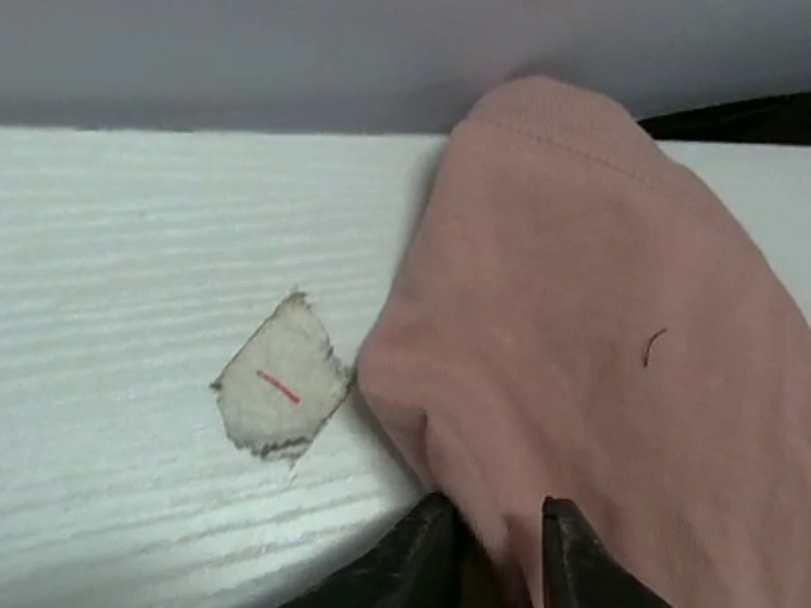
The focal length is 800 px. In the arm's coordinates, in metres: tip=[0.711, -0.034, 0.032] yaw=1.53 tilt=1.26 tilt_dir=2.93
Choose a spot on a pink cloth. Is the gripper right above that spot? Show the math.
Pink cloth: pixel (587, 338)
Where the gripper would land: (496, 514)
Error right in the picture ~ 0.022 m
Error up in the picture ~ 0.042 m
Picture right, in the arm's axes = (cos(yaw), sin(yaw)) = (cos(1.53), sin(1.53)) = (0.041, 0.999)
Picture up, in the arm's axes = (-sin(yaw), cos(yaw)) = (-0.999, 0.041)
Move = error right * picture right + error up * picture up = 0.022 * (0.041, 0.999) + 0.042 * (-0.999, 0.041) = (-0.041, 0.024) m
Target = tip + move = (0.711, -0.034) + (-0.041, 0.024) = (0.670, -0.010) m
Distance to move = sqrt((-0.041)**2 + 0.024**2) = 0.048 m
Lined up (within 0.02 m)? 0.048 >= 0.02, so no
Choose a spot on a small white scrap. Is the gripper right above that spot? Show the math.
Small white scrap: pixel (286, 378)
Where the gripper would land: (496, 514)
Error right in the picture ~ -0.039 m
Error up in the picture ~ 0.023 m
Picture right, in the arm's axes = (cos(yaw), sin(yaw)) = (cos(1.53), sin(1.53)) = (0.041, 0.999)
Picture up, in the arm's axes = (-sin(yaw), cos(yaw)) = (-0.999, 0.041)
Move = error right * picture right + error up * picture up = -0.039 * (0.041, 0.999) + 0.023 * (-0.999, 0.041) = (-0.025, -0.038) m
Target = tip + move = (0.711, -0.034) + (-0.025, -0.038) = (0.686, -0.072) m
Distance to move = sqrt((-0.025)**2 + (-0.038)**2) = 0.045 m
Lined up (within 0.02 m)? 0.045 >= 0.02, so no
